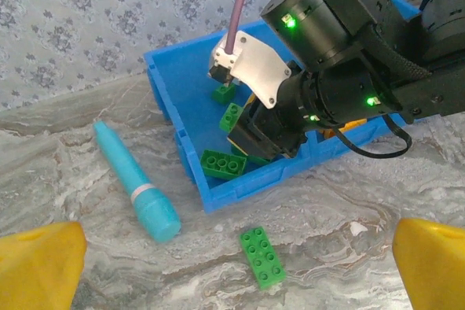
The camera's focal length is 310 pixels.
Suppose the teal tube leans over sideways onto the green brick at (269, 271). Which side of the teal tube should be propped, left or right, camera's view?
Right
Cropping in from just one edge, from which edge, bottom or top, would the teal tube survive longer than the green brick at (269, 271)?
Bottom
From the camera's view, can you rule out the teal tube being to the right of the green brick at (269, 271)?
Yes
